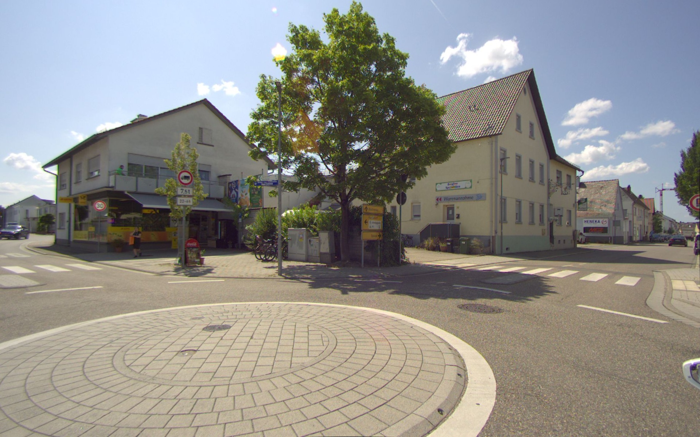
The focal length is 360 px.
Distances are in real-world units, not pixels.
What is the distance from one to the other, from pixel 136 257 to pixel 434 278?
46.2 ft

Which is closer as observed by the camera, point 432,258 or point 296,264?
point 296,264

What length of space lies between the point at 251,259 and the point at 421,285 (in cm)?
951

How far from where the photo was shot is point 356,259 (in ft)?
51.5

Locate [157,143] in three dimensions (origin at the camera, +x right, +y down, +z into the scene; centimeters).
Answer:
(-1289, -493, 2372)

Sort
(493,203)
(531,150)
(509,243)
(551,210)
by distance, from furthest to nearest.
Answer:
(551,210) > (531,150) > (509,243) > (493,203)

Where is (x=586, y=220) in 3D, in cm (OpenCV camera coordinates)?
(3474, -15, 5340)

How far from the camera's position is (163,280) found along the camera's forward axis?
398 inches

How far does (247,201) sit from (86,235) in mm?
11234

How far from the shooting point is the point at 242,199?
23.9 metres

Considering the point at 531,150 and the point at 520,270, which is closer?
the point at 520,270

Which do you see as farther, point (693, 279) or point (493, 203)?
point (493, 203)

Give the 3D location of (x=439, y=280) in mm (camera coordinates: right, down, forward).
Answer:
(2533, 1649, 10450)

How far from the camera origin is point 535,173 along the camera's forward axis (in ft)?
100

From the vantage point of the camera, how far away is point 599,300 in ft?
26.3

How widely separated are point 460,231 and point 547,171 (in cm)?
1277

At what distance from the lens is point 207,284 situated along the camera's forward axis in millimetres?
9489

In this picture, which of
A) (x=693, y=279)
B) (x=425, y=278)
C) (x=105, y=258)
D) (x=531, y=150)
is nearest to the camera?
(x=425, y=278)

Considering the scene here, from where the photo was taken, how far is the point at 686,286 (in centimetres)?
1030

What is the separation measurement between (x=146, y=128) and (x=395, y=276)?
798 inches

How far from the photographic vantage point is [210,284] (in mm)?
9462

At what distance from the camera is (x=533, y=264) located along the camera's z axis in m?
15.6

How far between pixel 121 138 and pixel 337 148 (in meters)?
15.3
